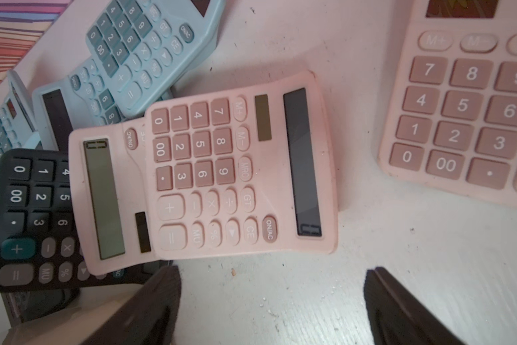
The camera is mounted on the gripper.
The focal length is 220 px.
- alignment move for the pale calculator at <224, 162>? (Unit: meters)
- 0.042 meters to the left, 0.005 meters up
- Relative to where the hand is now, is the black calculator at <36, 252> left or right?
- Left
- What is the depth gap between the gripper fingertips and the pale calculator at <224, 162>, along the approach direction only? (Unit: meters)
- Approx. 0.088 meters
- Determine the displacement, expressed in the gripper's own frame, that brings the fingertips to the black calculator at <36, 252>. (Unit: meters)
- 0.220 meters to the left, 0.078 meters down, 0.079 meters forward
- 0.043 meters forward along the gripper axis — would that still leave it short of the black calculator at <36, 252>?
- Yes
